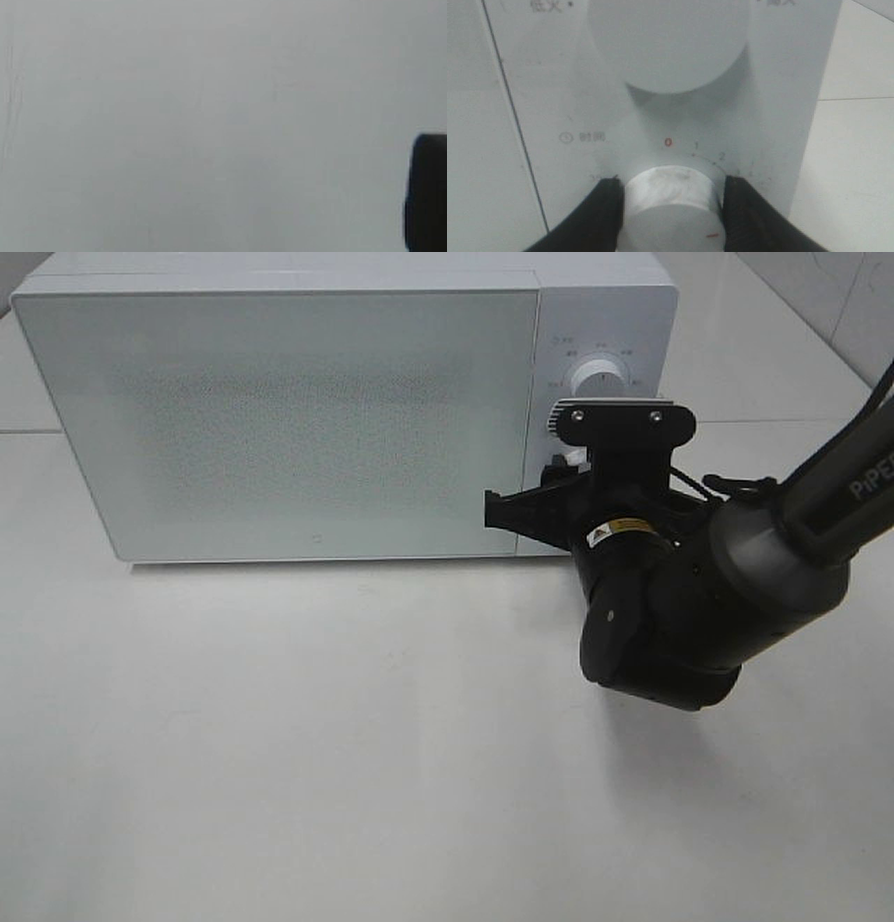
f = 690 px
gripper lateral delta to the faint hairline scratch at (13, 94) ... left by 72 mm
the faint hairline scratch at (13, 94) approach depth from fingertips ... 288 mm
